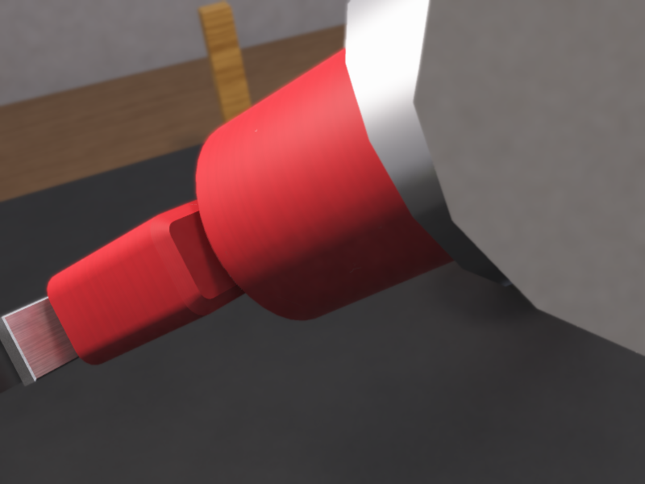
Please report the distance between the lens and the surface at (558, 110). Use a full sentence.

From the lens, the surface at (558, 110) is about 14.8 cm away.

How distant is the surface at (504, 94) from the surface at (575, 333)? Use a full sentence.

The vector from the surface at (575, 333) to the surface at (504, 94) has a length of 37.9 cm.

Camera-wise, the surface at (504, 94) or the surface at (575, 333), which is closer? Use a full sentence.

Of the surface at (504, 94) and the surface at (575, 333), the shallower in depth is the surface at (504, 94).

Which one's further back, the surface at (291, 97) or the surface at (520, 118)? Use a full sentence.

Between the surface at (291, 97) and the surface at (520, 118), the more distant from the lens is the surface at (291, 97).

